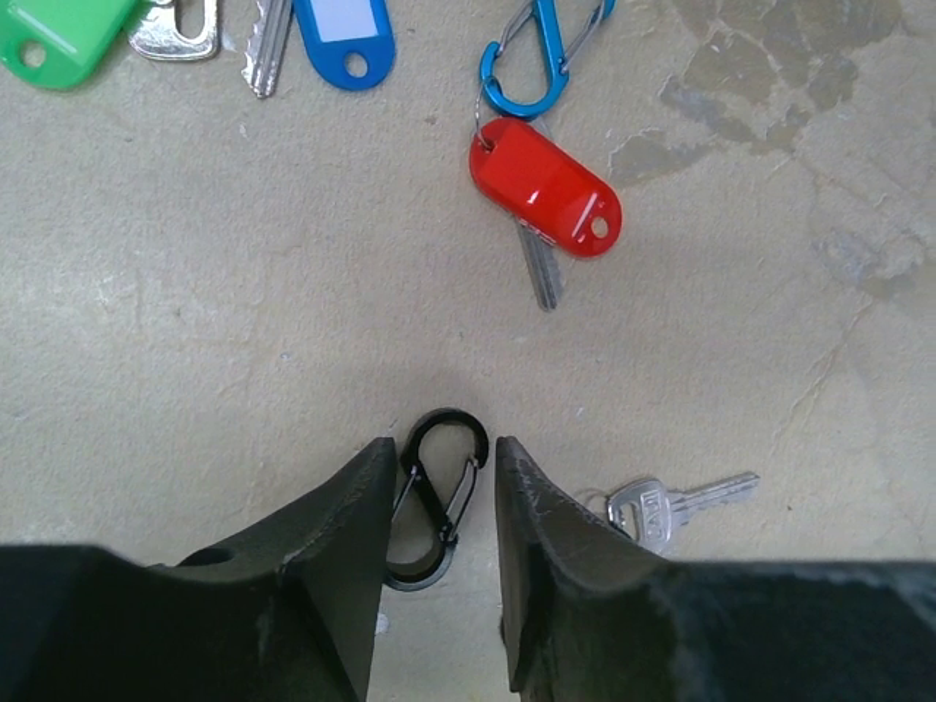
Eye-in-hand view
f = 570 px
Question: Which way would a fan aimed from the green-tagged key at column 53, row 40 at the red-tagged key at column 521, row 168 push the air, right or left as seen by the camera?
Answer: right

Question: If you subtract the horizontal image position of the blue clip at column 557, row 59 from that of the green-tagged key at column 53, row 40, measured from the left edge, is the result positive?
Answer: no

Question: If this photo were flipped upside down, would the blue clip appear below the red-tagged key at column 521, row 168?
Answer: yes

